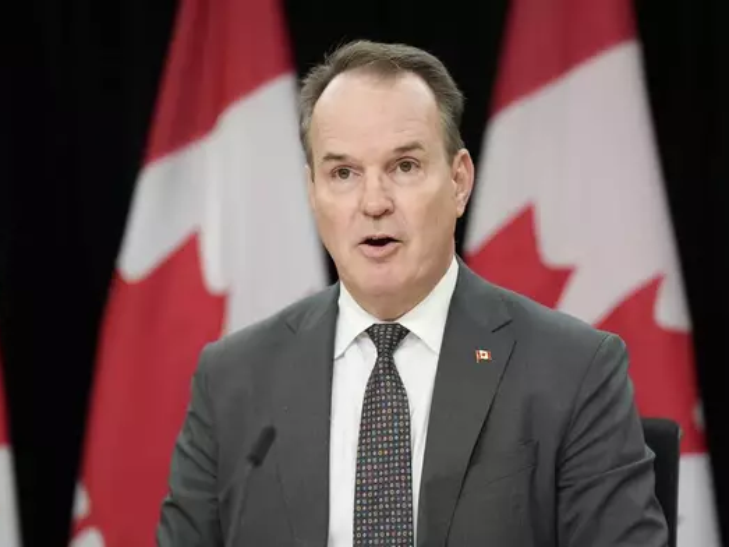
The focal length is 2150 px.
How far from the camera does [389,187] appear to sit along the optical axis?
3.51 m

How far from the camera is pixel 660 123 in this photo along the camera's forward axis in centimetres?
594

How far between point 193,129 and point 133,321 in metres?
0.59

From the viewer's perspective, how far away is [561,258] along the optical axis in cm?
597

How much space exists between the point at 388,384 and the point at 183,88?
276 centimetres

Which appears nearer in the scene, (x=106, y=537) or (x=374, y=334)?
(x=374, y=334)

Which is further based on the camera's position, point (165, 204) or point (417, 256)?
point (165, 204)

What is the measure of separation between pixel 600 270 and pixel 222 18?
1.31 m

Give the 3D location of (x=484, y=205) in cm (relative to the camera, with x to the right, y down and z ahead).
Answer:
(34, -19, 605)

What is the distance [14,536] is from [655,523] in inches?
136

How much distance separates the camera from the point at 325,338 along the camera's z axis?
3818 mm

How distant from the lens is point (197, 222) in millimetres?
6214

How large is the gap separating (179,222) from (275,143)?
37cm

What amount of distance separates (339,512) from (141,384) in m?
2.81

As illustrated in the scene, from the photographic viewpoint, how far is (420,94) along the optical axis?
3.57 metres

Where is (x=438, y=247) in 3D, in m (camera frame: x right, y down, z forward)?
(0.12, -0.04, 3.63)

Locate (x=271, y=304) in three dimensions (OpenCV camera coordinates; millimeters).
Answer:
(-270, 91, 6215)

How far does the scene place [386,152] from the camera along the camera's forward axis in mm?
3480

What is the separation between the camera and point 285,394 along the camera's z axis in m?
3.70

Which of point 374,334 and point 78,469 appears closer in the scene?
point 374,334

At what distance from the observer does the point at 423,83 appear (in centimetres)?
362
